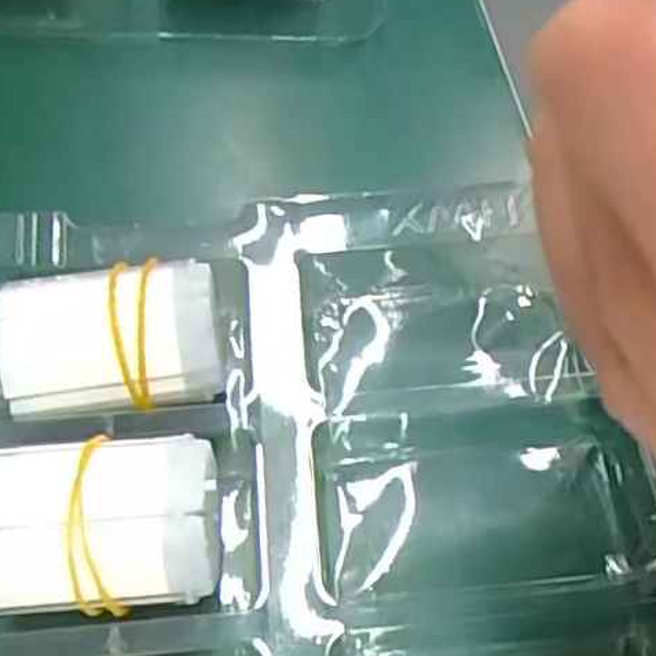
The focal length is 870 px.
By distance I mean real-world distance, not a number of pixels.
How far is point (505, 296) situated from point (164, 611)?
0.449 feet

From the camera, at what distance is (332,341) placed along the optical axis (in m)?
0.27

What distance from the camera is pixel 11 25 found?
32.7 cm

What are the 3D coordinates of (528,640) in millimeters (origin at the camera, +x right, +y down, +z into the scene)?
(50, 78, 220)

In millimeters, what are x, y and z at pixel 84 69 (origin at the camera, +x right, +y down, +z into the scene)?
(-88, -94, 320)

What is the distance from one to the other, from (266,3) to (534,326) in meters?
0.17

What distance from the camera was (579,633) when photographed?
0.718ft

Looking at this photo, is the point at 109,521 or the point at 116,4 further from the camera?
the point at 116,4

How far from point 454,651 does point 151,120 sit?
0.665 feet

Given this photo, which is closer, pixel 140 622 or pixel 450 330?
pixel 140 622

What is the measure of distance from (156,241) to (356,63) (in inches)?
4.15

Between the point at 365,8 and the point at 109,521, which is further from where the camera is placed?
the point at 365,8

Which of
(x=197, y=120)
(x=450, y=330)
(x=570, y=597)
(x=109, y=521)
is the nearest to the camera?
(x=109, y=521)

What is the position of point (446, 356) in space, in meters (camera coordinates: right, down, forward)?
(0.036, 0.009, 0.266)

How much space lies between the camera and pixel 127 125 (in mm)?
310

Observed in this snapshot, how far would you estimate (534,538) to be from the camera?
0.24m

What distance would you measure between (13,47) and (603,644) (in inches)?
11.01

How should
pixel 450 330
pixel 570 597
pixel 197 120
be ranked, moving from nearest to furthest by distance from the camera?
pixel 570 597 < pixel 450 330 < pixel 197 120

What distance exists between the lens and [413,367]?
0.26 metres

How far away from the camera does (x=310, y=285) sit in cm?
27.0

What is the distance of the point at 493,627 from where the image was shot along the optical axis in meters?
0.22

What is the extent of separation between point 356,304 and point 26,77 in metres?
0.15

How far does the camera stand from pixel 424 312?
27.2 cm
